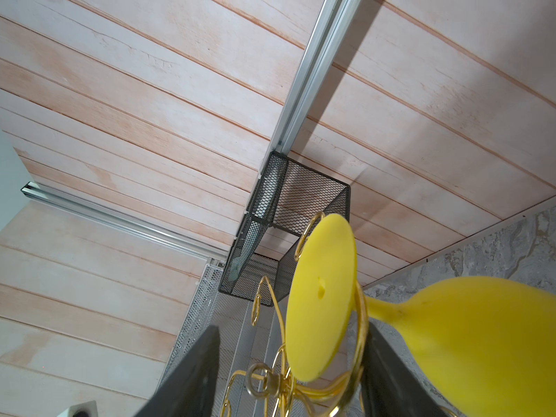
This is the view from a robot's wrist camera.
The spot at column 157, row 219 lies at roughly 0.642 metres from the camera.
From the lens, the spot at column 350, row 369 is about 0.083 metres away.
In this photo, of the spot at column 353, row 297 and the spot at column 243, row 29, the one closer to the camera is the spot at column 353, row 297.
Comparing how far the spot at column 152, row 134 and the spot at column 363, row 381 are from the camera, the farther is the spot at column 152, row 134.
